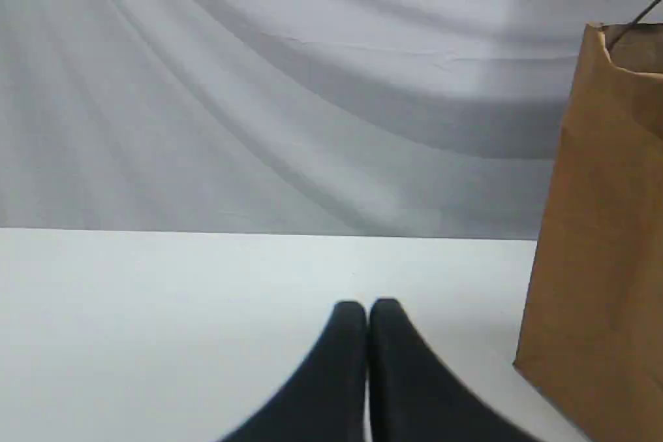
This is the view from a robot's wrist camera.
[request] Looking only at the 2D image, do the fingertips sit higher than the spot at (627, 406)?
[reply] Yes.
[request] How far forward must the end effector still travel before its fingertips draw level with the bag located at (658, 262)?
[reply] Roughly 188mm.
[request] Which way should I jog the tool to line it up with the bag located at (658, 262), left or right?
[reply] Right, that's it.
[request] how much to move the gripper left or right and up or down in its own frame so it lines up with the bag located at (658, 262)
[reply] Move 165mm to the right and 73mm down.
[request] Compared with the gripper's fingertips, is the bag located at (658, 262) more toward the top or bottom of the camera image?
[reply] The bag located at (658, 262) is nearer the top of the camera image than the gripper's fingertips.
